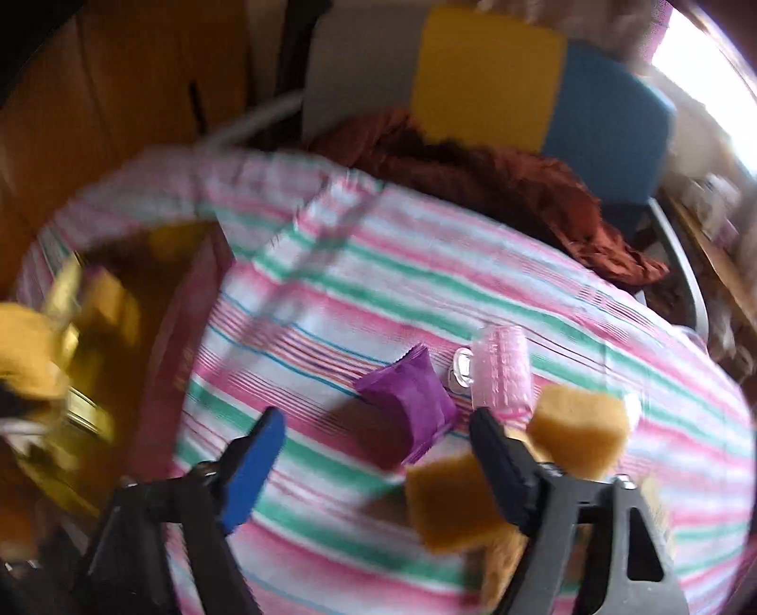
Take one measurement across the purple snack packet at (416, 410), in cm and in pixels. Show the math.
Physical size ~ 5.7 cm
Endpoints: (389, 365), (435, 442)
Size in the image = sqrt((435 - 389)**2 + (442 - 365)**2) = 90 px
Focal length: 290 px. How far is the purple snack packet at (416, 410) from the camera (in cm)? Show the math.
Depth = focal length * physical size / size in the image = 290 * 5.7 / 90 = 18.4 cm
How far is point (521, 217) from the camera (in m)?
0.338
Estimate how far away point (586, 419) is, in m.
0.122
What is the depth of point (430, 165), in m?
0.379
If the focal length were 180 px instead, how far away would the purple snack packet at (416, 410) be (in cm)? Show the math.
Depth = focal length * physical size / size in the image = 180 * 5.7 / 90 = 11.4 cm
